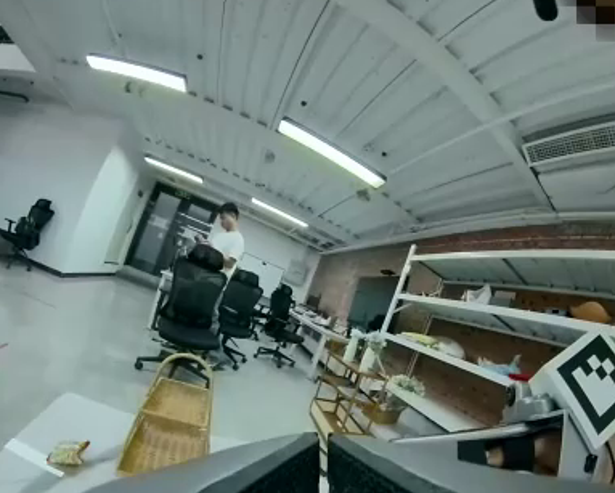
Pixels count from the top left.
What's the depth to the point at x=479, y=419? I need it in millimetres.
~1379 mm
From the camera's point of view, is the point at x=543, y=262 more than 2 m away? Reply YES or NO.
NO
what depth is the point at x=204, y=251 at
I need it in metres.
~2.22 m
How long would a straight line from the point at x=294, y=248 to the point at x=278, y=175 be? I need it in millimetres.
~1959 mm
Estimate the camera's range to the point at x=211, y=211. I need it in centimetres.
~588 cm
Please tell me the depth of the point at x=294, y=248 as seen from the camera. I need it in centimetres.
~580 cm
